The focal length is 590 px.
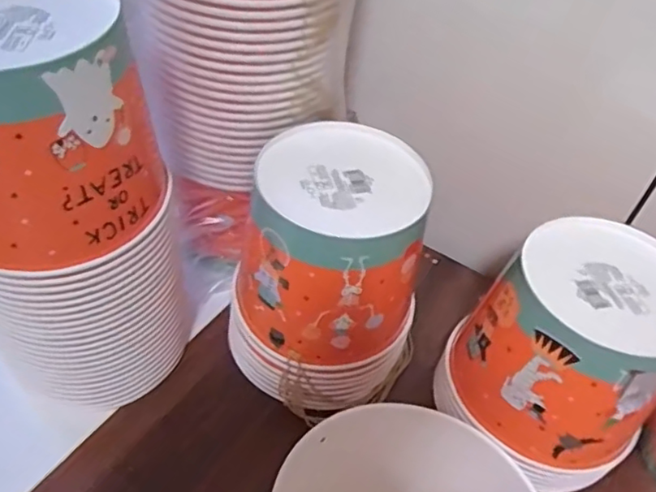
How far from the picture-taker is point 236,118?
473mm

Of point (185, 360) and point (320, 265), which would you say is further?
point (185, 360)

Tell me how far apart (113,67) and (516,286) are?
30.2 centimetres

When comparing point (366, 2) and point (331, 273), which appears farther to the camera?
point (366, 2)

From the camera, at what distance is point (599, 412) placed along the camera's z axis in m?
0.414

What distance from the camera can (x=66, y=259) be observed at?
36.0 centimetres

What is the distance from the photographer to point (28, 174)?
12.43 inches

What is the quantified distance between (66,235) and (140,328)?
14.4 cm

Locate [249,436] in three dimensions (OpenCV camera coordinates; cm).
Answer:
(-6.8, 16.5, 49.8)

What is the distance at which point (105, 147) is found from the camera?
338 mm

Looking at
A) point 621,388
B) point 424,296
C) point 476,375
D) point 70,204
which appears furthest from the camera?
point 424,296

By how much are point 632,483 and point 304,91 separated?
0.427 meters

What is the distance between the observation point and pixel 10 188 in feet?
1.044

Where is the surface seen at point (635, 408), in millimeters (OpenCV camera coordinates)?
(211, 113, 417)

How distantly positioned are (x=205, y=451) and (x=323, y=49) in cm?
34.1

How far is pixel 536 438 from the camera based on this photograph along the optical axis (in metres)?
0.450

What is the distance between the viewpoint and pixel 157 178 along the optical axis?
402mm

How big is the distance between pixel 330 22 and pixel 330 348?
0.806 feet

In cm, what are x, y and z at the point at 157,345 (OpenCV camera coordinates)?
(-14.8, 8.7, 49.7)

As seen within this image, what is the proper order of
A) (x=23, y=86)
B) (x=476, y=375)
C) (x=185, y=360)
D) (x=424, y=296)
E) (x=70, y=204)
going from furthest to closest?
(x=424, y=296), (x=185, y=360), (x=476, y=375), (x=70, y=204), (x=23, y=86)

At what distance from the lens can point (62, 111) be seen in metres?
0.306

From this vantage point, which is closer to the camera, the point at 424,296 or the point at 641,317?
the point at 641,317

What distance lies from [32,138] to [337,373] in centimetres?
29.6
